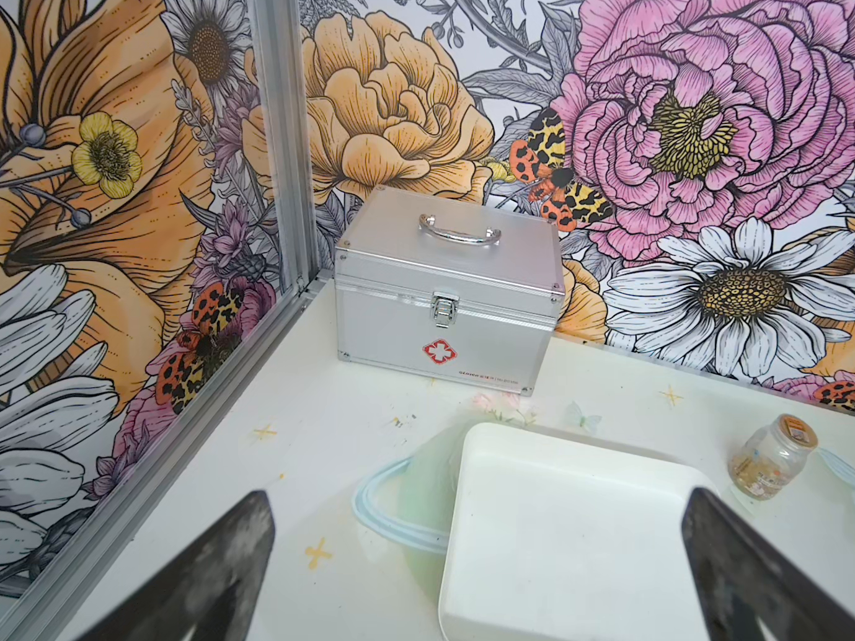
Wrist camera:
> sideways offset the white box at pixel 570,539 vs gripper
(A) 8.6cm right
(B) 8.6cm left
(A) 8.6cm right
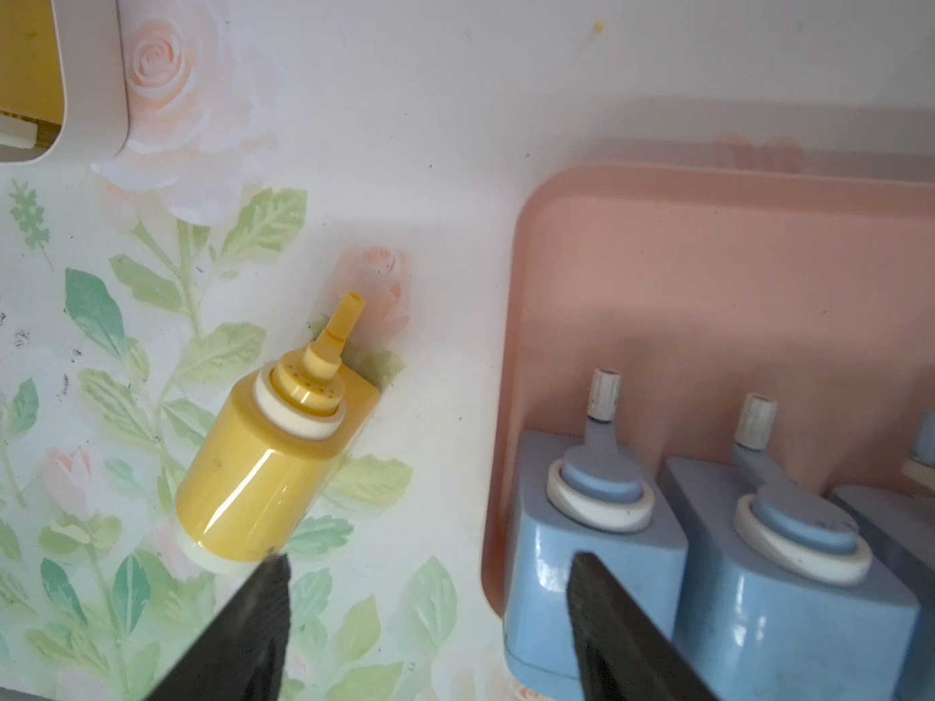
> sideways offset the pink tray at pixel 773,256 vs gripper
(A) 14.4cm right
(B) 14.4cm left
(A) 14.4cm right
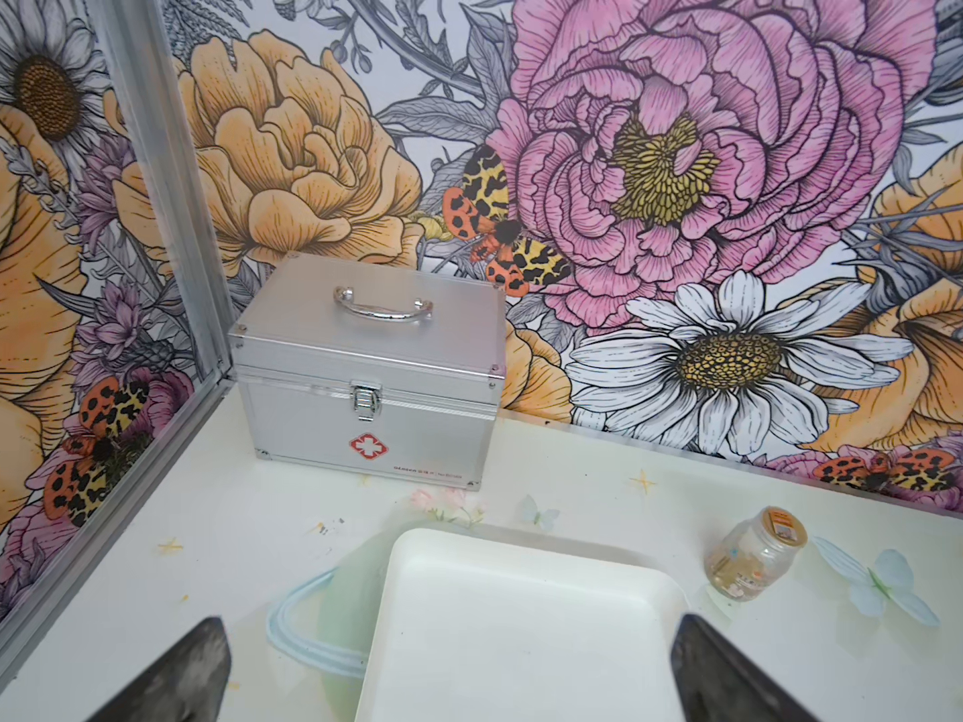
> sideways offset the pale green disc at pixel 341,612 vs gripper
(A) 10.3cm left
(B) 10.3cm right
(A) 10.3cm left
